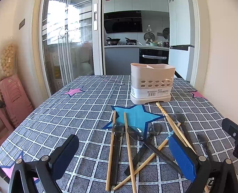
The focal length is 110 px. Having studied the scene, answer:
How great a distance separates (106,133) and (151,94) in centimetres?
20.5

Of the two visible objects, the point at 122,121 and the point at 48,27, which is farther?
the point at 48,27

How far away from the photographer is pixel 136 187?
12.6 cm

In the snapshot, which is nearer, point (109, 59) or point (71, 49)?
point (71, 49)

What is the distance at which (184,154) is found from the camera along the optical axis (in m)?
0.06

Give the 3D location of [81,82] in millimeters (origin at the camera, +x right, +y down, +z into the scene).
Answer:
(-231, -91, 638)

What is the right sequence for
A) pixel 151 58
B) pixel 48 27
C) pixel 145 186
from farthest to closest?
pixel 151 58 > pixel 48 27 > pixel 145 186

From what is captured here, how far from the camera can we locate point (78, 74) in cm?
90.7

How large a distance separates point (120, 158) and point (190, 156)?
0.16 meters

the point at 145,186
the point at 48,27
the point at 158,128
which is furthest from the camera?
the point at 48,27

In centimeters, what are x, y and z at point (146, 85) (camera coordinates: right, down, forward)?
(9.0, -3.7, 34.4)

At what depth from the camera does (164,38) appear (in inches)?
82.15

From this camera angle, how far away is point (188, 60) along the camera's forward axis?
24.96 inches

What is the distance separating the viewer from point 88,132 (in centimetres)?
25.6

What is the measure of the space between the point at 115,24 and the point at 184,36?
6.596 ft

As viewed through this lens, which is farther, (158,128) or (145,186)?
(158,128)

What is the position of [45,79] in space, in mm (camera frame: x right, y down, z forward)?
(-800, -195, 958)

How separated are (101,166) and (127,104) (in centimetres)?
23.9

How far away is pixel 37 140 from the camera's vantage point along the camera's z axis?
21.6cm

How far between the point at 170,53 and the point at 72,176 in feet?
5.14

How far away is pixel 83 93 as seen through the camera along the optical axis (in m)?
0.47

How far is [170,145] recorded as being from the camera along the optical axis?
93 mm

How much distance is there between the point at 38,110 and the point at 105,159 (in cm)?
36.7
